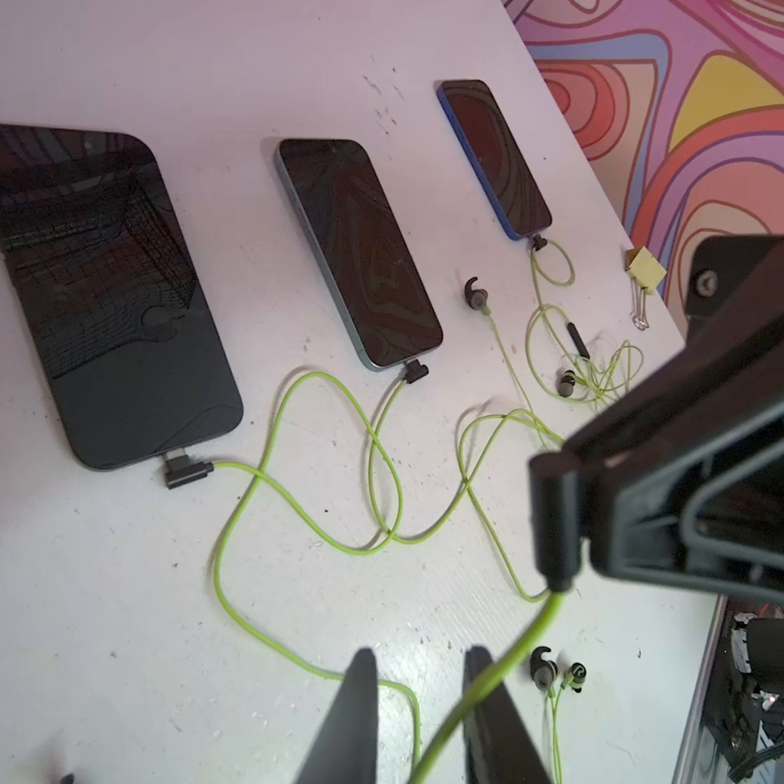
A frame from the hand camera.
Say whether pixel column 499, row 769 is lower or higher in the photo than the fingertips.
Lower

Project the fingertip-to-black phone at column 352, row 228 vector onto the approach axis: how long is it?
10.3 inches

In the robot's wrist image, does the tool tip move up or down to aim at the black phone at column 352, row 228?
Up

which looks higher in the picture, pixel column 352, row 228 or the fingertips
Pixel column 352, row 228

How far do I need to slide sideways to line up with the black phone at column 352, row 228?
Left 1.6 inches

